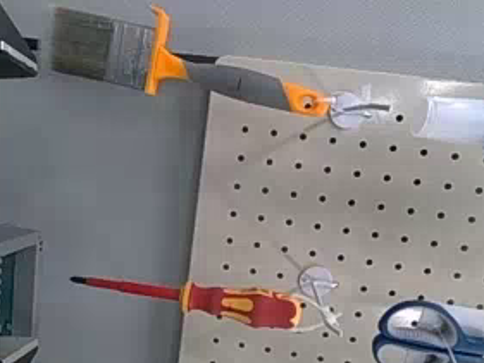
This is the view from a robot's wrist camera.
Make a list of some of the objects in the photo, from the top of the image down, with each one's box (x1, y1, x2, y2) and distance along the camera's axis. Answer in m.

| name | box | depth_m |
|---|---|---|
| orange gray paintbrush | [50, 7, 331, 117] | 0.315 |
| red yellow screwdriver | [71, 277, 301, 329] | 0.306 |

